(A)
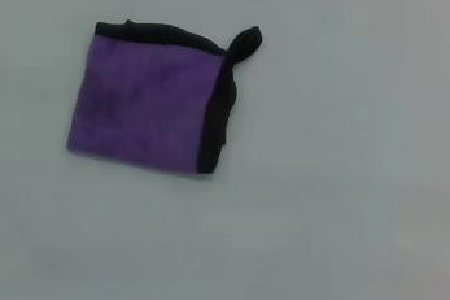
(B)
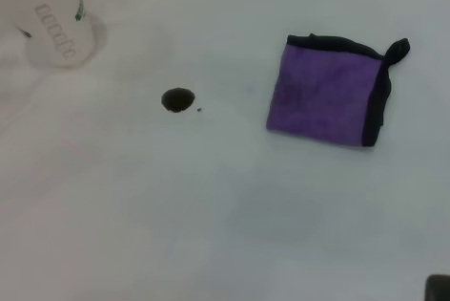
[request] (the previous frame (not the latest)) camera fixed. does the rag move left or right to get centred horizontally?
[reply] right
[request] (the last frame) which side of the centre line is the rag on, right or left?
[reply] right
